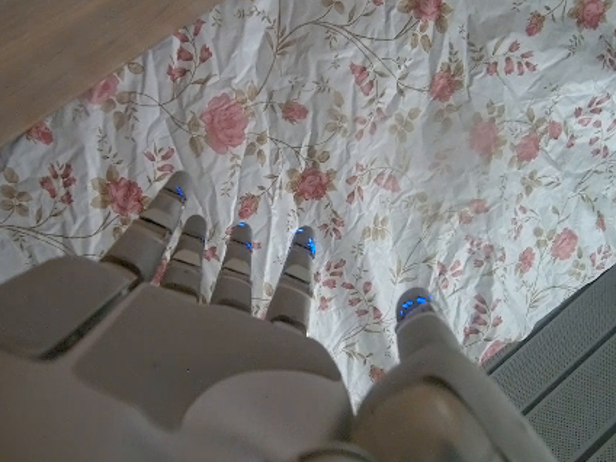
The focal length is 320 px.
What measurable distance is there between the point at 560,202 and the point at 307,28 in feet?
1.962

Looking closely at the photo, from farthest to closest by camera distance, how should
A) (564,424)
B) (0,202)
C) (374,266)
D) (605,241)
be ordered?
(564,424) → (605,241) → (374,266) → (0,202)

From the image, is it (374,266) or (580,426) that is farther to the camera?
(580,426)

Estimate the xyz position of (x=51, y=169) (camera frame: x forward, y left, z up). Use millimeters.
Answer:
(441, 385, 86)

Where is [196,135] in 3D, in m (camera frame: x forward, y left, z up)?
(0.501, 0.180, 0.141)

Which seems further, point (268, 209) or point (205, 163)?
point (268, 209)

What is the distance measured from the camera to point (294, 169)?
570 mm

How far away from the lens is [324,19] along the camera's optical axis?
534 millimetres

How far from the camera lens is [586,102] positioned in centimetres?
69.0

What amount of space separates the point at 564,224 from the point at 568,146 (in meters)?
0.147

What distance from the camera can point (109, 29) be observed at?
34.2 centimetres

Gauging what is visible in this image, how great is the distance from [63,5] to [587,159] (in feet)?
2.974

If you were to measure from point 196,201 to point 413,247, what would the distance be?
416 mm

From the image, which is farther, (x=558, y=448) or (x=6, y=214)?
(x=558, y=448)

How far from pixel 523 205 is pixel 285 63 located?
1.732 feet

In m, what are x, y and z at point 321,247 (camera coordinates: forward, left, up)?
(0.611, -0.022, -0.028)

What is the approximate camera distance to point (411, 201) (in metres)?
0.643

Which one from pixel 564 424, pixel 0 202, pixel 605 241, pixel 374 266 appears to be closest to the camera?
pixel 0 202

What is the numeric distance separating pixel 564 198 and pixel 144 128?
2.659 ft

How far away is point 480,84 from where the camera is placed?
2.030 feet

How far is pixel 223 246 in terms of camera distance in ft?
1.772

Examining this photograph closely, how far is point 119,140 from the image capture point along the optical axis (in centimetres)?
46.6

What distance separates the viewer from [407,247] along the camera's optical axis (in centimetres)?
65.9
